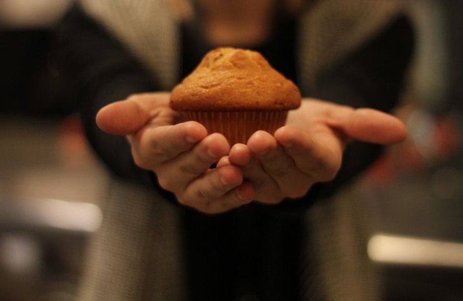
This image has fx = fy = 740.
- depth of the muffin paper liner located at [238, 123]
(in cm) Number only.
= 44.8
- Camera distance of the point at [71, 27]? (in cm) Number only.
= 57.0
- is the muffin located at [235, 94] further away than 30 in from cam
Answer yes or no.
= No.
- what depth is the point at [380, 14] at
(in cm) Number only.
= 55.1
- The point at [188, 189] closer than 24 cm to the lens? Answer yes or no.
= No.
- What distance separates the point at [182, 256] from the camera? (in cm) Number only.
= 57.2
